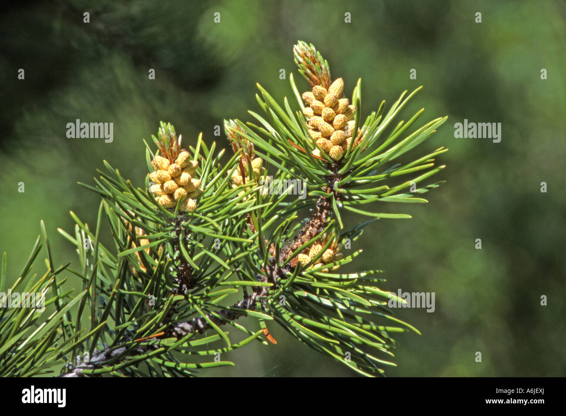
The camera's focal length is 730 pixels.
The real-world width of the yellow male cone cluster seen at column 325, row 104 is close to 1.8 centimetres.
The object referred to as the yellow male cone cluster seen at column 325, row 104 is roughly 4.9 centimetres long.
